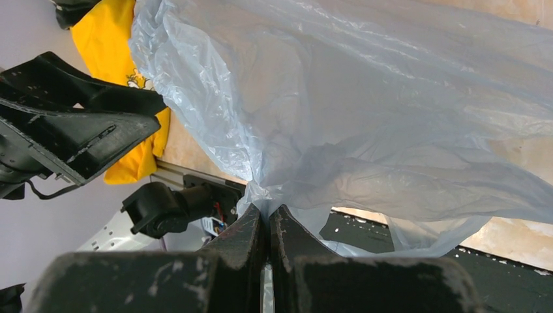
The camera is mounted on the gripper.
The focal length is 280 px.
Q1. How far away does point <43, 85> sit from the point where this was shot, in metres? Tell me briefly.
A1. Point <43, 85> appears at a camera distance of 0.249 m.

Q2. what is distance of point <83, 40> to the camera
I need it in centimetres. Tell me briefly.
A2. Point <83, 40> lies at roughly 59.2 cm from the camera.

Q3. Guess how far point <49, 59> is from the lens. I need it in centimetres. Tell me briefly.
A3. The z-distance from the camera to point <49, 59> is 25.9 cm.

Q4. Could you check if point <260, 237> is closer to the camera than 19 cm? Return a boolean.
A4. True

